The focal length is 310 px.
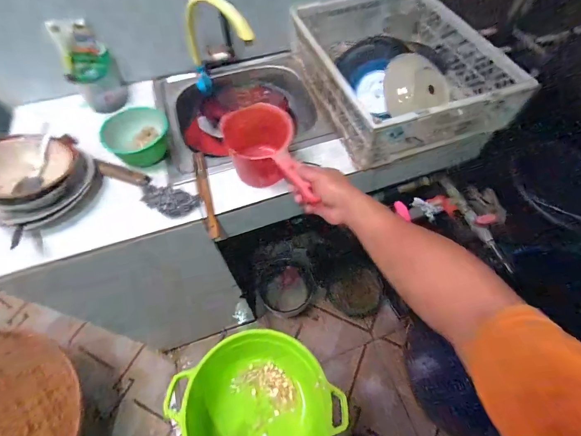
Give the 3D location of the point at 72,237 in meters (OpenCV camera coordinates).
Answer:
(-0.442, 0.038, 0.655)

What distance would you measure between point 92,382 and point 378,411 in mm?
1148

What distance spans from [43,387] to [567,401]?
134.3 cm

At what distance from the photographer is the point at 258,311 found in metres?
1.489

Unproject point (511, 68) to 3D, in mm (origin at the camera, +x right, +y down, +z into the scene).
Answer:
(504, -340, 664)

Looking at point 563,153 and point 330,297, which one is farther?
point 330,297

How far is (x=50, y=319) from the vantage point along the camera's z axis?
1.425 meters

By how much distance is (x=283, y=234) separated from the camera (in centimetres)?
151.1

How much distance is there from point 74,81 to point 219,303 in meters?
1.314

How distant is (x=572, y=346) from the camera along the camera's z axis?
25.6 centimetres

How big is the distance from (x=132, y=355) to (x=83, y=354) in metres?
0.180

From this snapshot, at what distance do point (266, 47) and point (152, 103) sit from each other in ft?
1.281

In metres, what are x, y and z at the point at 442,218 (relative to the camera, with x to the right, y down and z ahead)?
(0.411, 0.001, 0.820)

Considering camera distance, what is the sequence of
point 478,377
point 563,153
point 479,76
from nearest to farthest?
point 478,377 → point 563,153 → point 479,76

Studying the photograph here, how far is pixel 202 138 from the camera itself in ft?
2.641

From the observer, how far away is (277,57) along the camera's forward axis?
36.69 inches

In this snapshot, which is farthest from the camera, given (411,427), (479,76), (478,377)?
(411,427)

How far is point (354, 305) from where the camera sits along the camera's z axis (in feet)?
4.661

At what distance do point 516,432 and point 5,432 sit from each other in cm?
136.6

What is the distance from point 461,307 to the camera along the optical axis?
0.338 m

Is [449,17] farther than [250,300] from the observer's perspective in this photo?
No

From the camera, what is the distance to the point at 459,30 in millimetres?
762

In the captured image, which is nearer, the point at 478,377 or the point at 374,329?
the point at 478,377
